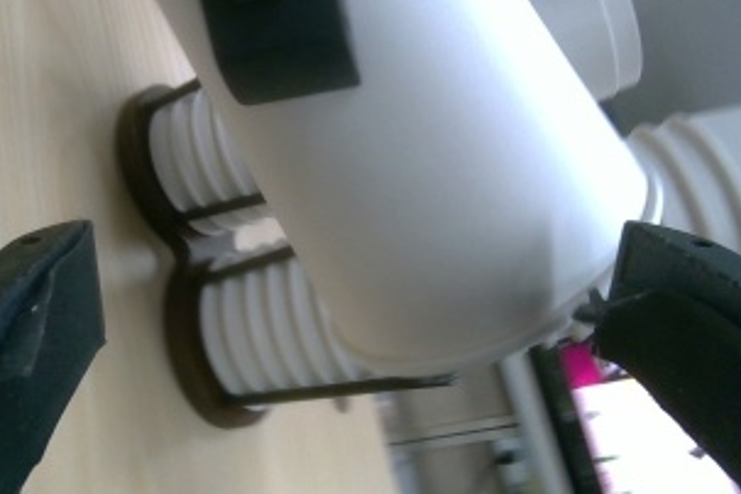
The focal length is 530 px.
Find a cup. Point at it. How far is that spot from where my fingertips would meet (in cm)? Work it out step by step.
Where the fingertips would meet: pixel (341, 241), depth ≈ 11.2 cm
Cup: pixel (431, 177), depth ≈ 10.1 cm
Ahead = object depth − fingertip depth = 10.1 − 11.2 = -1.1 cm
Right of the fingertips ≈ 1.6 cm
Down from the fingertips ≈ -1.3 cm
Straight-line distance = √(ahead² + right² + down²) = √((-1.1)² + 1.6² + (-1.3)²) = 2.3 cm
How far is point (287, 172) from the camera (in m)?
0.108
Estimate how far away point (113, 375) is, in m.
0.228
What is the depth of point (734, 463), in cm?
6.8
